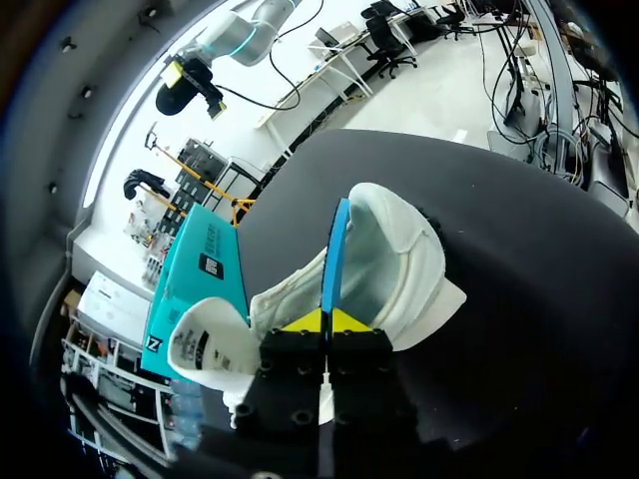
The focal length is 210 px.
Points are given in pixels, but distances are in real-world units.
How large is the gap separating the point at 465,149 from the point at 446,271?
16.1cm

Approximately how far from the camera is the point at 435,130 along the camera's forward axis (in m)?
1.312

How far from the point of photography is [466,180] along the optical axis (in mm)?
190

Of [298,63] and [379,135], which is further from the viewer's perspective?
[298,63]

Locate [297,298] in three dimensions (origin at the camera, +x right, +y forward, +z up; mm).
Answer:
(-22, 151, -49)

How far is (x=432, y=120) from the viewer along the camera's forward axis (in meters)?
1.383

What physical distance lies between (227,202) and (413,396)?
321.3 cm

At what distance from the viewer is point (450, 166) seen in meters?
0.212

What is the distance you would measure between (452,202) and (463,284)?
0.090m

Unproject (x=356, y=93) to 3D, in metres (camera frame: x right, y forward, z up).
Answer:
(0.474, 2.753, 2.192)

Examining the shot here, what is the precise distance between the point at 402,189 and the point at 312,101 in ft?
10.210

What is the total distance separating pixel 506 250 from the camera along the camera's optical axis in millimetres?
131

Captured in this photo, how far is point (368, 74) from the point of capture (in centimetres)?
268.2

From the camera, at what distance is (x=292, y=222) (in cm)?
39.4

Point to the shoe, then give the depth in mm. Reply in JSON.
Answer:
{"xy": [403, 255], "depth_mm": 109}

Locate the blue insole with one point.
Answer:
(339, 255)

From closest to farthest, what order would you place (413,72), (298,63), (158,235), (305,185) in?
(305,185) → (413,72) → (298,63) → (158,235)

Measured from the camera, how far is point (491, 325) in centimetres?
11.4

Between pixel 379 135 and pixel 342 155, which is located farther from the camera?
pixel 342 155
